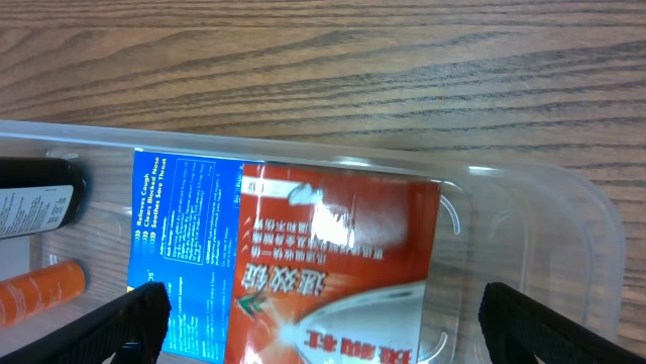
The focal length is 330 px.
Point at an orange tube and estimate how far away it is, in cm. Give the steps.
Position in the image: (38, 289)
Edge pixels: (32, 271), (45, 309)
Apparent size = √((45 - 32)² + (309 - 271)²) = 40 px
True size ≈ 2.6 cm
Distance = focal length · true size / apparent size = 330 · 2.6 / 40 = 21.4 cm
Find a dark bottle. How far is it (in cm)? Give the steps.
Position in the image: (41, 181)
Edge pixels: (42, 158), (42, 231)
Apparent size = 231 - 158 = 73 px
True size ≈ 4.8 cm
Distance = focal length · true size / apparent size = 330 · 4.8 / 73 = 21.7 cm
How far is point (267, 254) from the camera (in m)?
0.118
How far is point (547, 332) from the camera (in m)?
0.065
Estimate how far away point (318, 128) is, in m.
0.192
